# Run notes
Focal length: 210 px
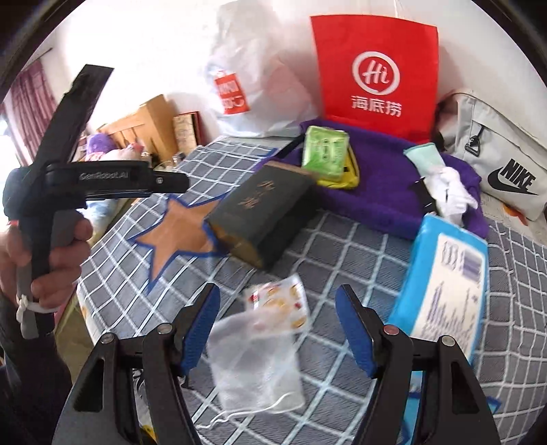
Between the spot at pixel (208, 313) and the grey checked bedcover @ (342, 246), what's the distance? 0.19 metres
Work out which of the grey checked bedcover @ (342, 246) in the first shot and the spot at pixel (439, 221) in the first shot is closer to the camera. the spot at pixel (439, 221) in the first shot
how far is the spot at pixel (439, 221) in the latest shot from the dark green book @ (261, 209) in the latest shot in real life 0.19 metres
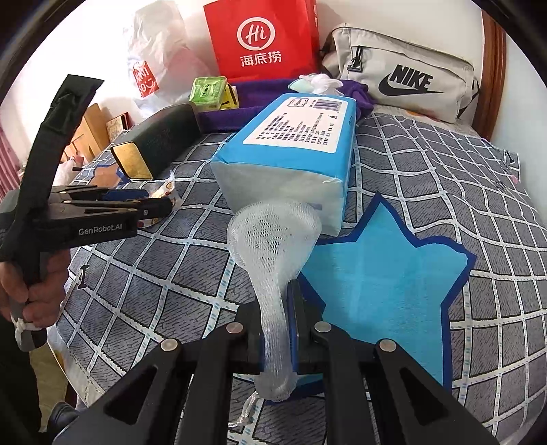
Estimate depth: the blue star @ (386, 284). 0.12 metres
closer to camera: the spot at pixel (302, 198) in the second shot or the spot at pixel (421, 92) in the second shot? the spot at pixel (302, 198) in the second shot
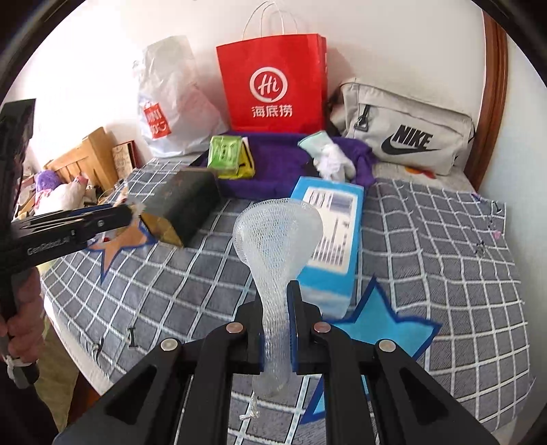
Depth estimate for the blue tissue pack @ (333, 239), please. 0.20 metres
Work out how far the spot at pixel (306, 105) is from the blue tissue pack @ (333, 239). 0.34 metres
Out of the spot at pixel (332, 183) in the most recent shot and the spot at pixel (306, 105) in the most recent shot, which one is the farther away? the spot at pixel (306, 105) in the most recent shot
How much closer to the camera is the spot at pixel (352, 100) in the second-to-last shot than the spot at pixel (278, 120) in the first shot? 0.21 metres
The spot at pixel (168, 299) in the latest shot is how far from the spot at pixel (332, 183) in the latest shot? 0.25 metres
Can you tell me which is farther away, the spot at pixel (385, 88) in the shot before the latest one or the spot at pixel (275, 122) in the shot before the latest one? the spot at pixel (385, 88) in the shot before the latest one
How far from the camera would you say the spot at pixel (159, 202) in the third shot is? 0.26 metres
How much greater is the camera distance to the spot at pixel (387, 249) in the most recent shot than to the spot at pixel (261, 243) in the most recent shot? 0.14 metres
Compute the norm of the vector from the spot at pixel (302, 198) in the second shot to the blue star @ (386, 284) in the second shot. 0.08 metres
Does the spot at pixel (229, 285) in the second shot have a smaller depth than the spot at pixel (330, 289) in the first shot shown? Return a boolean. true
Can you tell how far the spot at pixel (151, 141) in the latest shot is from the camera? 0.47 metres
